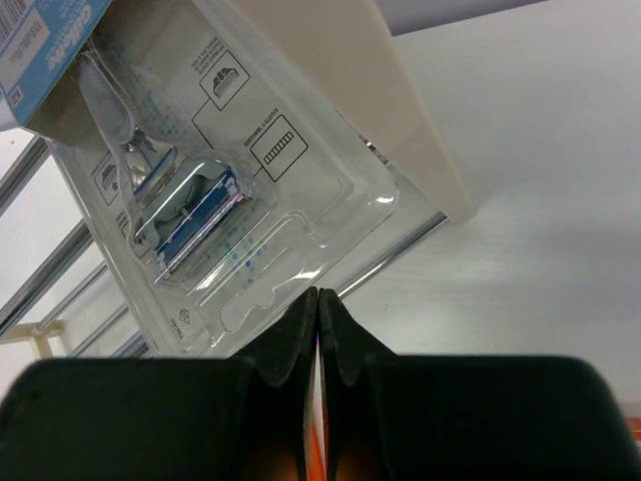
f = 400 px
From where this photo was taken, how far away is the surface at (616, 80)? 0.252 m
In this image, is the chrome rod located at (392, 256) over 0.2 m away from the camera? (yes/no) yes
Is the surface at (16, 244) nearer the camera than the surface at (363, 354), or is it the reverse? the surface at (363, 354)
